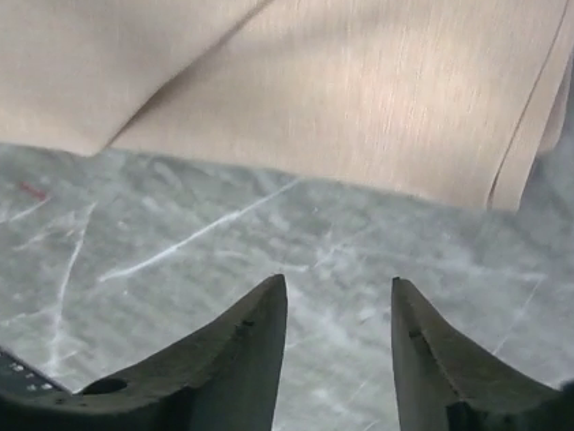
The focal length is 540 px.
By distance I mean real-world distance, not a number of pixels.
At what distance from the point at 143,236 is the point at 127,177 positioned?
0.104 ft

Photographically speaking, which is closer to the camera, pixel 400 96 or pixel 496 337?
pixel 400 96

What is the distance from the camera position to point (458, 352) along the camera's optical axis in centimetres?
8.9

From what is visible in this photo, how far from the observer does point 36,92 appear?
219 millimetres

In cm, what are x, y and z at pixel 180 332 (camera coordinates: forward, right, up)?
(30.0, -5.7, -6.4)

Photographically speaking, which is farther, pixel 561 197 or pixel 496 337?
pixel 496 337

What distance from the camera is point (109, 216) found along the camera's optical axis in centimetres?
27.5

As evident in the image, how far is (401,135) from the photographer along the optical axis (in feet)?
0.62

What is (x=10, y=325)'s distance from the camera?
344mm

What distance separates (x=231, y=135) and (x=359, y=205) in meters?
0.06

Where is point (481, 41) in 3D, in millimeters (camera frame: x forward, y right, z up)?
(159, 60, 54)

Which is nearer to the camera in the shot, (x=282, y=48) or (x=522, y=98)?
(x=522, y=98)

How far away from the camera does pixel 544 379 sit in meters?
0.24

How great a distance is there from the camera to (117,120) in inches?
8.47

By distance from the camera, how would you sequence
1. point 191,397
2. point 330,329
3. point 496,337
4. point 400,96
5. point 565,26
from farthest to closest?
point 330,329 → point 496,337 → point 400,96 → point 565,26 → point 191,397

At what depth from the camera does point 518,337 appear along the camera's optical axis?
0.767 feet

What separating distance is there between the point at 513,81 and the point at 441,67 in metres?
0.02

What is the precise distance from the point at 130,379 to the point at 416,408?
0.166 feet

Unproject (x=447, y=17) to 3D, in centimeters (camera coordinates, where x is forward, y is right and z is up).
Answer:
(16.1, 5.0, 6.1)

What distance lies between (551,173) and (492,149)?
0.04 meters

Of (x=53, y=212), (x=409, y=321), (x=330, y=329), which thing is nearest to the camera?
(x=409, y=321)

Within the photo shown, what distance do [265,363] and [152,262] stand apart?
0.17 metres

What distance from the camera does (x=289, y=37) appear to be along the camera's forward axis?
0.19 metres
